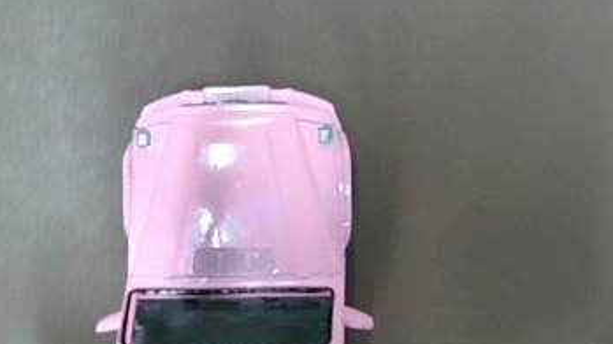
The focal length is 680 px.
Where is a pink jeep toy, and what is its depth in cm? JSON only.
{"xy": [234, 171], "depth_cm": 14.4}
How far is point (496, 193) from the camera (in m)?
0.18
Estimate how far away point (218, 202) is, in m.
0.14
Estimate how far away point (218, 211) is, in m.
0.14
